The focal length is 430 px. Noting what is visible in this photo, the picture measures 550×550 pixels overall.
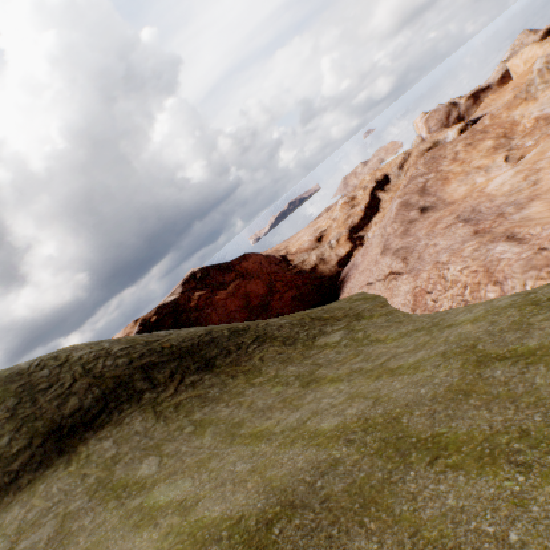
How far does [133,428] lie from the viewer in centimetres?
1476

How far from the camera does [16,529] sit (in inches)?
463

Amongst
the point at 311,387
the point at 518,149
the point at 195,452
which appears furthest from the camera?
the point at 518,149

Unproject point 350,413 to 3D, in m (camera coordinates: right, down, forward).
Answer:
(1.65, 3.10, 9.43)

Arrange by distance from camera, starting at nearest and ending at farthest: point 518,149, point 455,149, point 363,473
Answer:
1. point 363,473
2. point 518,149
3. point 455,149

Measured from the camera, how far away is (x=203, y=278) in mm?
35684

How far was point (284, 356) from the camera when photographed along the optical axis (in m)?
17.7

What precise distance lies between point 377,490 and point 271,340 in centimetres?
1337

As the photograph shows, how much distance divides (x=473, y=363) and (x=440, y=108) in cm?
7496

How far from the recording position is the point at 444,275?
16.7 meters

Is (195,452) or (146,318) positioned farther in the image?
(146,318)

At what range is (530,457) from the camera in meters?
5.64

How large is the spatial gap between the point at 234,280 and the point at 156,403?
21539 mm

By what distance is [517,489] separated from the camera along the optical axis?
5.18 meters

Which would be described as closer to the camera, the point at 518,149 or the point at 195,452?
the point at 195,452

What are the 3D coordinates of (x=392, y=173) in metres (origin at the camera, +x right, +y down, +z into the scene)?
(15.18, -13.09, 56.42)

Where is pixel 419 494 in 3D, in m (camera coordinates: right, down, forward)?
(1.97, 3.04, 5.86)

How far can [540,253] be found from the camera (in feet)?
43.3

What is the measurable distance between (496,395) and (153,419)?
11.6m

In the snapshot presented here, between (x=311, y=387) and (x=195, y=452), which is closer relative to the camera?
(x=195, y=452)

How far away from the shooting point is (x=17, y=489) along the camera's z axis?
13727 millimetres

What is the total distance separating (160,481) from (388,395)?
644 cm

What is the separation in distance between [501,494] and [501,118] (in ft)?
130
